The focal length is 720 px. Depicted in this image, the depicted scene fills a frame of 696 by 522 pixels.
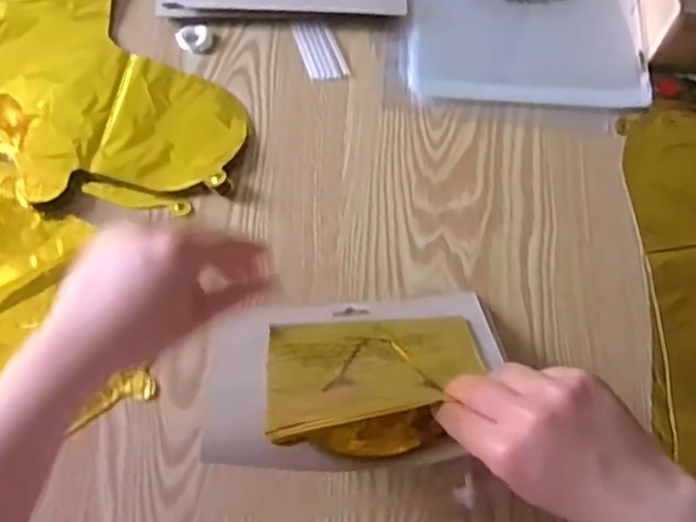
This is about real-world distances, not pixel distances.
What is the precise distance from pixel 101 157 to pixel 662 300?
46.2 centimetres

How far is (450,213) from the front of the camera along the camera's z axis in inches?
23.04

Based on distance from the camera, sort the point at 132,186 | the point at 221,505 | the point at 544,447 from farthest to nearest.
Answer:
the point at 132,186 > the point at 221,505 > the point at 544,447

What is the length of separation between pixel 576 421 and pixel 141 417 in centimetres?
30.9

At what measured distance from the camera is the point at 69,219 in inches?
22.67

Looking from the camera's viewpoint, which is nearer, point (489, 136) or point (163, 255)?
point (163, 255)

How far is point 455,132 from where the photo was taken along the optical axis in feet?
2.028

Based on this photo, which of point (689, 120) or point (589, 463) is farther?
point (689, 120)

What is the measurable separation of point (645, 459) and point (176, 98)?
0.459 m

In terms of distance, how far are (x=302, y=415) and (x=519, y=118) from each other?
1.121 ft

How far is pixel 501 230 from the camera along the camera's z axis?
0.582m

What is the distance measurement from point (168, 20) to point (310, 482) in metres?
0.421

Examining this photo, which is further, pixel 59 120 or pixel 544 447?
pixel 59 120

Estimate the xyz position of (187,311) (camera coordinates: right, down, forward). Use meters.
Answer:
(-0.081, 0.026, 0.364)

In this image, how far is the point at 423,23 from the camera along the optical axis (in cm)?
65.9

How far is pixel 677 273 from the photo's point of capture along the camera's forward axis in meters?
0.563

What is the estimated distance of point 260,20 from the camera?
66.0cm

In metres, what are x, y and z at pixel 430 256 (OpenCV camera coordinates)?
(0.066, -0.003, 0.568)

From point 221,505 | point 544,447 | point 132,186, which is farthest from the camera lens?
point 132,186

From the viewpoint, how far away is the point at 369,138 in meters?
0.613

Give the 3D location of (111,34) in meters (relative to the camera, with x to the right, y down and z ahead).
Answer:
(-0.206, -0.197, 0.646)

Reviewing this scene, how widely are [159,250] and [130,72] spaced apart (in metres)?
0.335

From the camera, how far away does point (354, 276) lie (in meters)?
0.560
